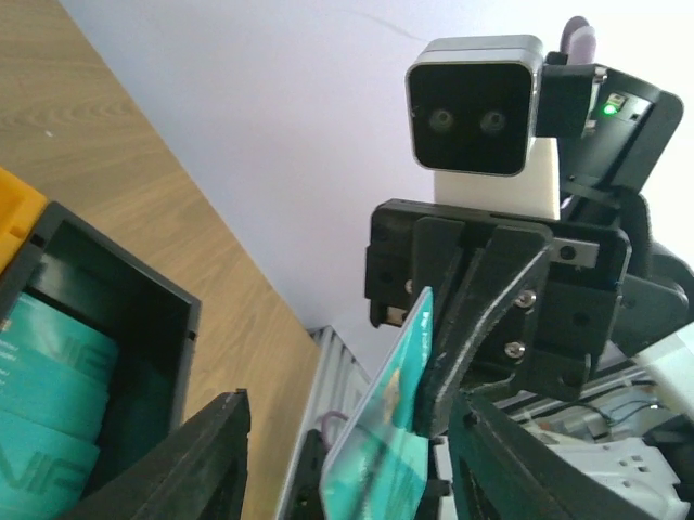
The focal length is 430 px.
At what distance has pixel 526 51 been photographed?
0.132m

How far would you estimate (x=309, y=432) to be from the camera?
498mm

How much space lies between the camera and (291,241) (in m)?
0.624

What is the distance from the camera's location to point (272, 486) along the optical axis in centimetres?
41.2

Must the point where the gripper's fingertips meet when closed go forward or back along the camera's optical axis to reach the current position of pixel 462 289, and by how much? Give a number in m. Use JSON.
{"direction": "forward", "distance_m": 0.037}

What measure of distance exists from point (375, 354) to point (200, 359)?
356 millimetres

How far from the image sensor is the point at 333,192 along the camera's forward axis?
587 mm

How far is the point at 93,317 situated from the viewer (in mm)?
304

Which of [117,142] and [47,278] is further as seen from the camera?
[117,142]

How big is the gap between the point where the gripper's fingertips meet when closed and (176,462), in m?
0.041

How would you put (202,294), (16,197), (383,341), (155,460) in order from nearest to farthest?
(155,460), (16,197), (202,294), (383,341)

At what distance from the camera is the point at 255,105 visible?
0.547 metres

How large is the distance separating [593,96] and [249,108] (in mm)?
482

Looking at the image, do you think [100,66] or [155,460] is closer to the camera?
[155,460]

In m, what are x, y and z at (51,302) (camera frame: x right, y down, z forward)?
(-0.199, 0.026, 0.286)

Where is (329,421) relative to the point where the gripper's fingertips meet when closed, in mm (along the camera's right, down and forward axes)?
(-22, 168, 449)

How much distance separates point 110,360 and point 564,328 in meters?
0.302

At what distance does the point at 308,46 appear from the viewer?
51.2 centimetres

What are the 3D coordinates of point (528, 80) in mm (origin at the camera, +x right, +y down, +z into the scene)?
(57, -57, 131)

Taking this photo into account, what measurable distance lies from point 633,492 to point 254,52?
59.0 centimetres

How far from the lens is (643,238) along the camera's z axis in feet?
0.733

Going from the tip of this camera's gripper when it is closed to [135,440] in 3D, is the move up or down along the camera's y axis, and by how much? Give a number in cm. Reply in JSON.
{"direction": "down", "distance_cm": 7.3}

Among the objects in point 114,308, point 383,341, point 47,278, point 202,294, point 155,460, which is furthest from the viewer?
point 383,341

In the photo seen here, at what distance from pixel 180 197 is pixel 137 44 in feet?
0.682

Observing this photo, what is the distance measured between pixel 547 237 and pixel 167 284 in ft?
0.823

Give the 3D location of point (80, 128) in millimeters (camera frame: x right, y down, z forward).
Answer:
(-258, -133, 411)

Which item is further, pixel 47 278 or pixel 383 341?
pixel 383 341
